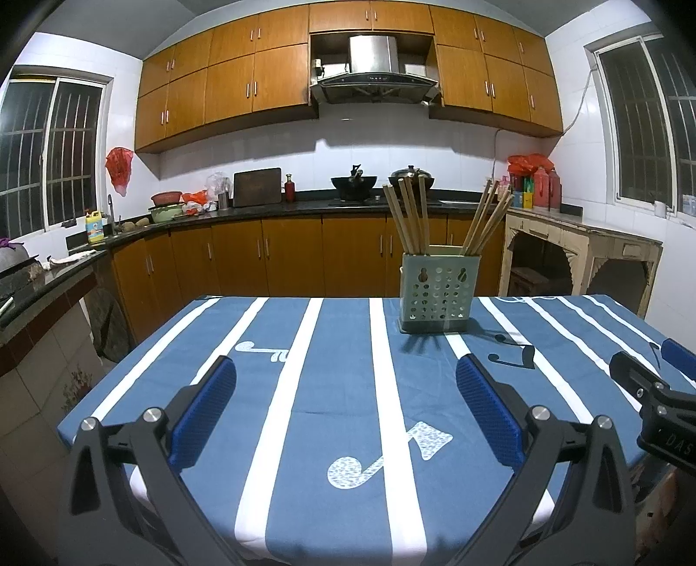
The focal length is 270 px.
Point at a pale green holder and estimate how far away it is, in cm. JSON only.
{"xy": [438, 284], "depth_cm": 42.1}
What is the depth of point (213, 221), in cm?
156.2
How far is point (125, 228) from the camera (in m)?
1.559
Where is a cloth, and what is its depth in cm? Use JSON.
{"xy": [346, 449], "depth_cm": 23.7}
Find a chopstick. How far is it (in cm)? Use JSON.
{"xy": [424, 211], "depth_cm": 36.3}
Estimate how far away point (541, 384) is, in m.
0.288
